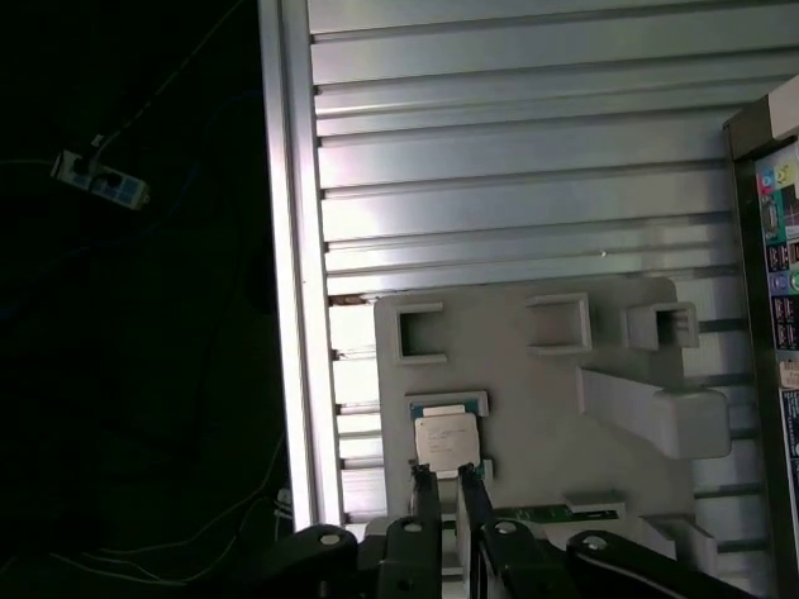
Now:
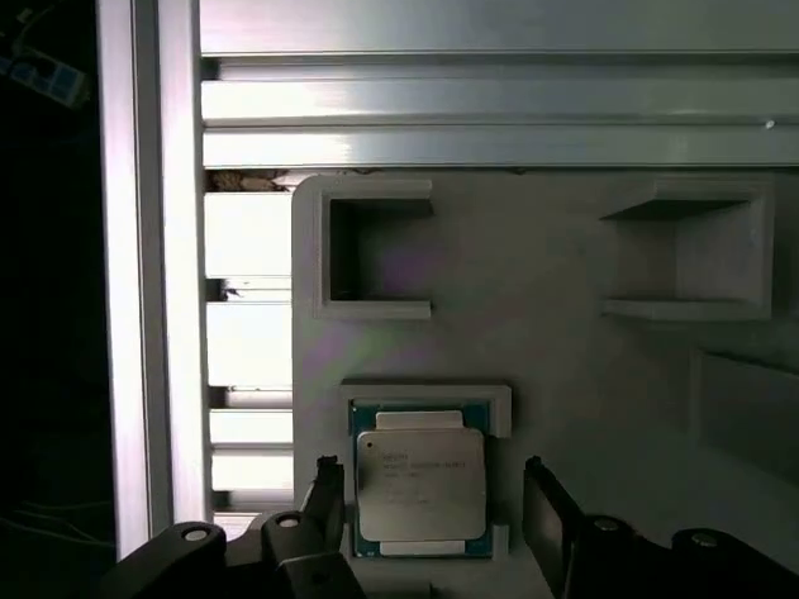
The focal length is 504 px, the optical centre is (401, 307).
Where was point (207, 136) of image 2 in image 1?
[328, 279]
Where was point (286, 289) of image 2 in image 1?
[372, 351]
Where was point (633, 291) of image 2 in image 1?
[543, 340]
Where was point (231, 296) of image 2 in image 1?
[341, 357]
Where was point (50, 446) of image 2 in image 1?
[122, 495]
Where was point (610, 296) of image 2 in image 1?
[532, 343]
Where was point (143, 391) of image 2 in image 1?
[302, 409]
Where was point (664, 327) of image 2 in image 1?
[560, 356]
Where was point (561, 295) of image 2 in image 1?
[508, 345]
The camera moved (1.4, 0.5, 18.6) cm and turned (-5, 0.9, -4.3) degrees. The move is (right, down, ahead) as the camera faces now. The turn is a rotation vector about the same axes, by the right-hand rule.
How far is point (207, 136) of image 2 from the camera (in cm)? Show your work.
In image 1: (328, 279)
Lens distortion: small
Without the rotation = (328, 279) rotated by (5, -0.9, 4.3) degrees = (323, 229)
Shift in x = 323 - 207 = 116 px
Pixels from centre = 323 - 401 = -78 px
Depth = (focal length * move right - pixels from centre * move ahead) / shift = (504 * 1.4 - (-78) * 18.6) / 116 = (705.6 - (-1450.8)) / 116 = 2156.4 / 116 = 18.6 cm
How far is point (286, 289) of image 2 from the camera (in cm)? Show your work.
In image 1: (372, 351)
Lens distortion: small
Without the rotation = (372, 351) rotated by (5, -0.9, 4.3) degrees = (363, 304)
Shift in x = 363 - 286 = 77 px
Pixels from centre = 363 - 401 = -38 px
Depth = (focal length * move right - pixels from centre * move ahead) / shift = (504 * 1.4 - (-38) * 18.6) / 77 = (705.6 - (-706.8)) / 77 = 1412.4 / 77 = 18.3 cm
